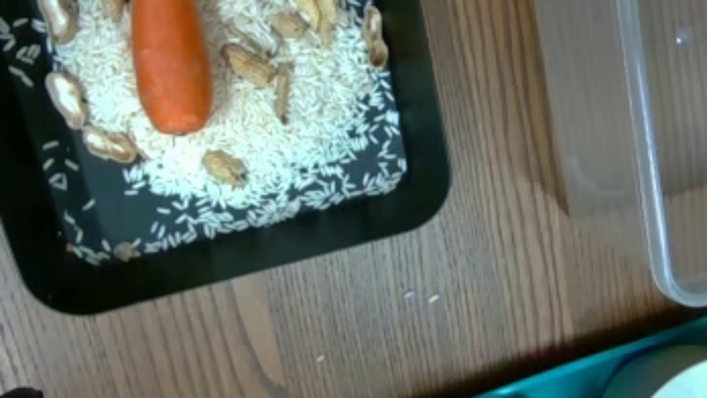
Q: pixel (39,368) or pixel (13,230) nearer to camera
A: pixel (13,230)
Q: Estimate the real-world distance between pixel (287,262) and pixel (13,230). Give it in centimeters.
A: about 11.3 cm
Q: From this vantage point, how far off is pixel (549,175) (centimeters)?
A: about 34.6 cm
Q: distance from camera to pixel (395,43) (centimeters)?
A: about 30.9 cm
